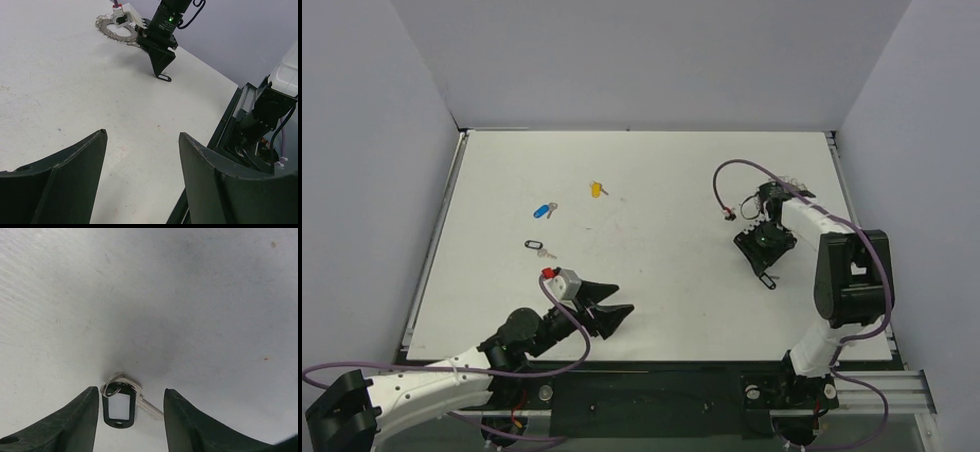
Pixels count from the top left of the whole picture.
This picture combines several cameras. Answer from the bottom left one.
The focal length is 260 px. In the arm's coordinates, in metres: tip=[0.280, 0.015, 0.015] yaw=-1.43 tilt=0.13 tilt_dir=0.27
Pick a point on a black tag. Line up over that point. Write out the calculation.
Black tag: at (119, 408)
Where the gripper would land: (131, 379)
Offset right in the picture ~ -0.009 m
Offset up in the picture ~ -0.029 m
Picture right, in the arm's axes = (cos(yaw), sin(yaw)) = (cos(-1.43), sin(-1.43)) = (0.140, -0.990)
Picture up, in the arm's axes = (-sin(yaw), cos(yaw)) = (0.990, 0.140)
Move = offset right * picture right + offset up * picture up = -0.009 * (0.140, -0.990) + (-0.029) * (0.990, 0.140) = (-0.030, 0.005) m
Target = tip + move = (0.280, 0.015) + (-0.030, 0.005) = (0.250, 0.020) m
Distance to move = sqrt((-0.030)**2 + 0.005**2) = 0.030 m
Lined up before the move (within 0.02 m)? 0.030 >= 0.02, so no
